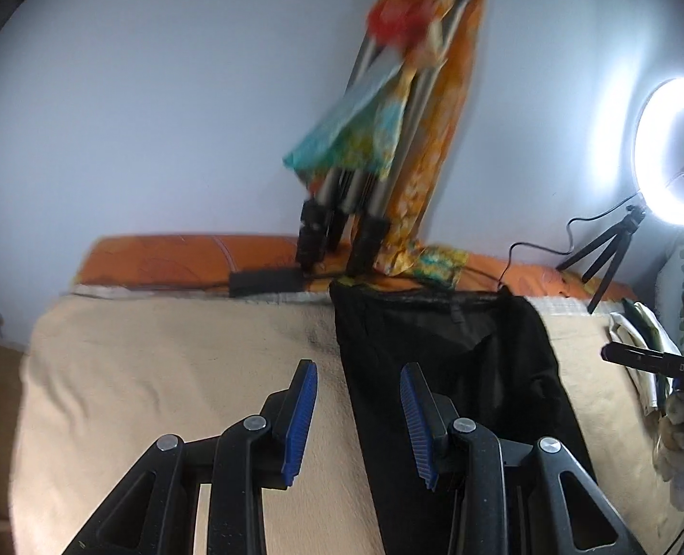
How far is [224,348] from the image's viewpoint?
215 millimetres

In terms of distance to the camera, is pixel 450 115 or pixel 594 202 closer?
pixel 450 115

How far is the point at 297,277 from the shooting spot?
289 mm

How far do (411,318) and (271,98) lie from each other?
241mm

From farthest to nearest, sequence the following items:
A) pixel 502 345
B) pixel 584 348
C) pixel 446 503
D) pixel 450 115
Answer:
1. pixel 584 348
2. pixel 502 345
3. pixel 450 115
4. pixel 446 503

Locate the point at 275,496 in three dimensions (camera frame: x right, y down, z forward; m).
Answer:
(-0.044, 0.139, 0.148)

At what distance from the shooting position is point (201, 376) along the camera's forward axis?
0.637ft

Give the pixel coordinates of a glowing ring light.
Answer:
(682, 150)

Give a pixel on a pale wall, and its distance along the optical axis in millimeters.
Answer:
[159, 126], 216 millimeters

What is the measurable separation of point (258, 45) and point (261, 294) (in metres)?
0.224

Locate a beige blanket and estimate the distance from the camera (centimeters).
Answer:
(183, 366), 19.5 centimeters

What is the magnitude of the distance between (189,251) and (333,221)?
15.9cm

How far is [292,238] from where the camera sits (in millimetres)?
343

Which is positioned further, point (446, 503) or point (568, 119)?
point (568, 119)

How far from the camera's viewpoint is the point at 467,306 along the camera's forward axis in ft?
0.966

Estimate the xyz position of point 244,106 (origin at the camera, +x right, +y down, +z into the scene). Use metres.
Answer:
(-0.088, -0.153, 0.224)

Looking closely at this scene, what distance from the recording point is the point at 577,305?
38.0 cm

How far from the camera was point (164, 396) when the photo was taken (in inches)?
6.89

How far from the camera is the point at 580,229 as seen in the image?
35.8 centimetres

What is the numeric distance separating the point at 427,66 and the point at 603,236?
43.0cm
